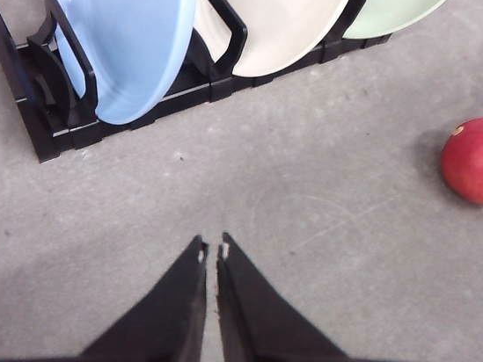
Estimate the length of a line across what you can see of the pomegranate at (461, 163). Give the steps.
Actual span ≈ 6.6 cm
Edge pixels: (461, 124), (461, 197)
Span in the image = 197 − 124 = 73 px
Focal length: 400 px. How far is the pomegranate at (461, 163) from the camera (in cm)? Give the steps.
Distance = focal length × actual span ÷ span in the image = 400 × 6.6 ÷ 73 = 36.2 cm
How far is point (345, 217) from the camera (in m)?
0.348
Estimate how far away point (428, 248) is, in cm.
34.5
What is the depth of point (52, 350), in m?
0.265
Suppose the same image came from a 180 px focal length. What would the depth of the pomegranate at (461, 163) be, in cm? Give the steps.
Distance = focal length × actual span ÷ span in the image = 180 × 6.6 ÷ 73 = 16.3 cm
